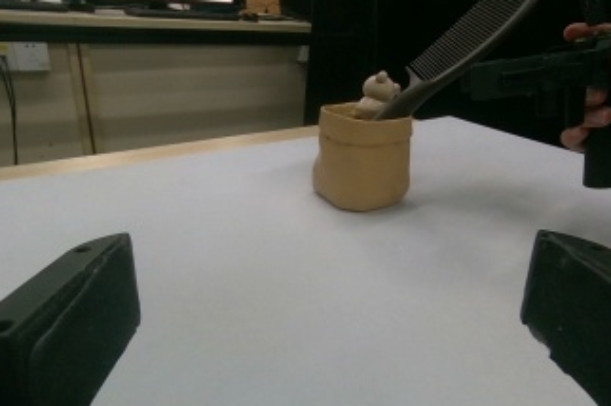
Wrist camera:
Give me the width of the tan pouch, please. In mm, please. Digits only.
74
